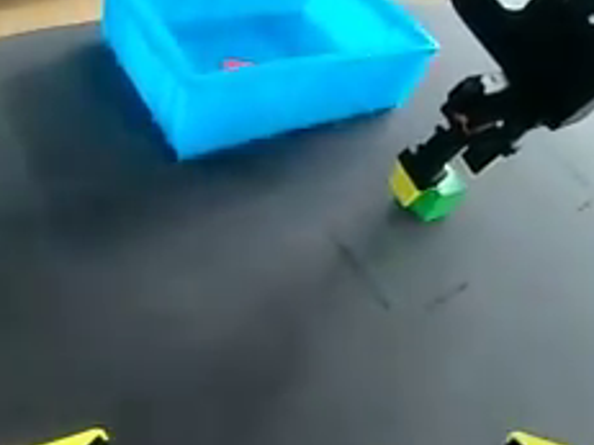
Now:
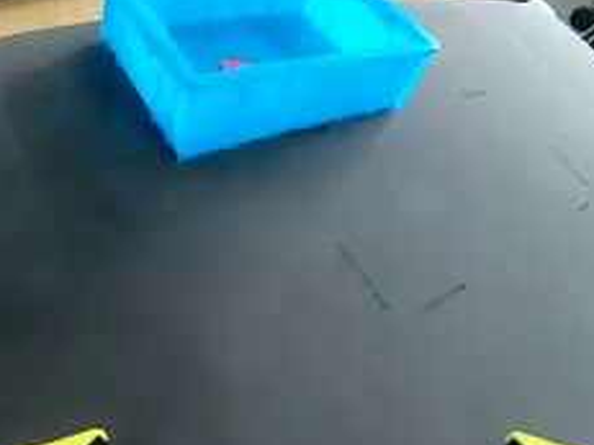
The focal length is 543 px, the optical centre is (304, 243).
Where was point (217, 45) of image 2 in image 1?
[218, 44]
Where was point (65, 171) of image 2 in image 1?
[66, 170]
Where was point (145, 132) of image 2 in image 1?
[146, 131]
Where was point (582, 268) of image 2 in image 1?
[583, 268]
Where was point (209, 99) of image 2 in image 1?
[210, 97]
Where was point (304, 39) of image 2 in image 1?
[305, 39]
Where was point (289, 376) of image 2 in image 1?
[290, 376]
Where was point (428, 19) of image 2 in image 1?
[428, 19]
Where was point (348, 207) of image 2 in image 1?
[349, 206]
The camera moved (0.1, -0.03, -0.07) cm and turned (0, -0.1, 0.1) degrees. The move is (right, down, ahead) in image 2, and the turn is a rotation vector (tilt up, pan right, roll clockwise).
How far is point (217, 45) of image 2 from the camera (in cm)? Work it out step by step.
In image 1: (218, 44)
Lens distortion: too large to triangulate
Estimated depth ~ 43.5 cm
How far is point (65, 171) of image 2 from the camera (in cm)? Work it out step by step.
In image 1: (66, 170)
Lens distortion: too large to triangulate
Estimated depth ~ 31.9 cm
